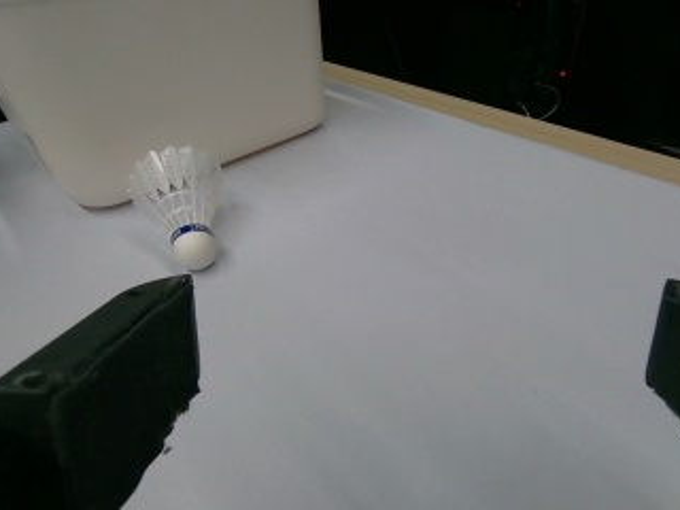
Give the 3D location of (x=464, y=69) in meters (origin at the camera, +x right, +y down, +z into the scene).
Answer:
(0.362, -0.540, 1.314)

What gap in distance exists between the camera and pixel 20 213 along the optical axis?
387mm

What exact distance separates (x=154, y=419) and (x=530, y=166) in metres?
0.365

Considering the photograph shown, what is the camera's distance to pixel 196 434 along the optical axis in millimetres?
215

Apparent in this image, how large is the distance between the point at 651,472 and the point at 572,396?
0.136 feet

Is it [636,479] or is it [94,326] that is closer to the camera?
[94,326]

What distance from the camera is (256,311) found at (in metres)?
0.273

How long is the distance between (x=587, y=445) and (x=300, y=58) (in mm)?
365

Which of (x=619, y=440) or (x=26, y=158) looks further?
(x=26, y=158)

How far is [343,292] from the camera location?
0.910 ft

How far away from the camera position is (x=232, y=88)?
381 mm

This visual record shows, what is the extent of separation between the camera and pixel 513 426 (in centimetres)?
19.8

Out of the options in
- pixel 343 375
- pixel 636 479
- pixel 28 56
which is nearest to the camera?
pixel 636 479

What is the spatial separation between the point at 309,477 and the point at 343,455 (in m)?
0.016

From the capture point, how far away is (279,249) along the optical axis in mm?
318

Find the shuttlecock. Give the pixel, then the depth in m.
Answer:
(181, 200), 0.310 m

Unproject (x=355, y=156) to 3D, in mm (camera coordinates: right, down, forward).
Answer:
(15, -88, 413)

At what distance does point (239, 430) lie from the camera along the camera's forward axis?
8.44 inches

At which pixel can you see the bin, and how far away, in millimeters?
[139,86], 336 millimeters
